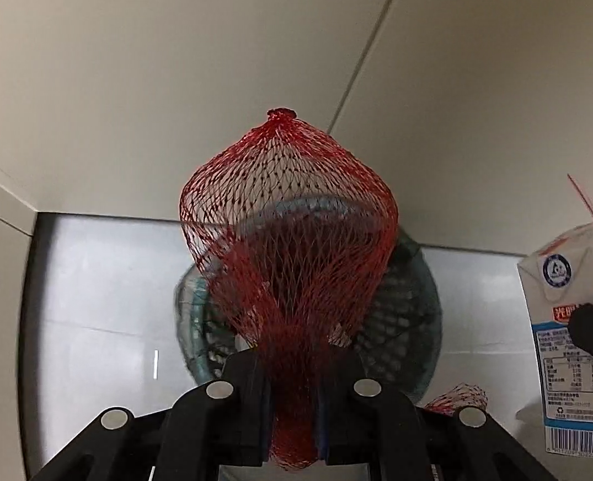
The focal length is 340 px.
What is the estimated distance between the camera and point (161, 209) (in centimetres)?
43.3

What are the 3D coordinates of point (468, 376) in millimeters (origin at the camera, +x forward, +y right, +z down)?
(601, 358, 281)

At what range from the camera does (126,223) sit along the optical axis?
0.56 meters

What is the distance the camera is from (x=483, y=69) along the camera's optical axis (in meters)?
0.17

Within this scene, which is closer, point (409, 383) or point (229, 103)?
point (229, 103)

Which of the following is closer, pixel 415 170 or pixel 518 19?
pixel 518 19

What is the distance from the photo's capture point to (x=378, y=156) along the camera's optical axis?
28.8 cm

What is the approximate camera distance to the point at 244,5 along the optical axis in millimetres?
143

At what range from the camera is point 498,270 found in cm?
66.8

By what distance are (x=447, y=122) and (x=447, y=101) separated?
0.03 metres

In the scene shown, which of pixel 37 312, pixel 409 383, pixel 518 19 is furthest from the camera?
pixel 37 312

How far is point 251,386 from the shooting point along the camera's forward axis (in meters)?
0.08

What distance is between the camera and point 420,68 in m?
0.18

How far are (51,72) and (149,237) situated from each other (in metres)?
0.42

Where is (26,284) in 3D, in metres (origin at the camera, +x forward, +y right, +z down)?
(0.497, -0.517, 0.082)

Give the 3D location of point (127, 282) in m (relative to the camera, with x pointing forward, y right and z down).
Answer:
(0.540, -0.296, 0.074)

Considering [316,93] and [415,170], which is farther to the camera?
[415,170]

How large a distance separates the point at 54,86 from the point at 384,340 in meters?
0.46

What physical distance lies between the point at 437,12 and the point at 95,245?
0.61 meters

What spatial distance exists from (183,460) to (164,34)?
200 millimetres

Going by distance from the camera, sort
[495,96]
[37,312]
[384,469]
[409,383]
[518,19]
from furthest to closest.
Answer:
[37,312], [409,383], [495,96], [518,19], [384,469]

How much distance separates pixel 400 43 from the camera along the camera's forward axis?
6.41 inches

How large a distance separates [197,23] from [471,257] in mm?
682
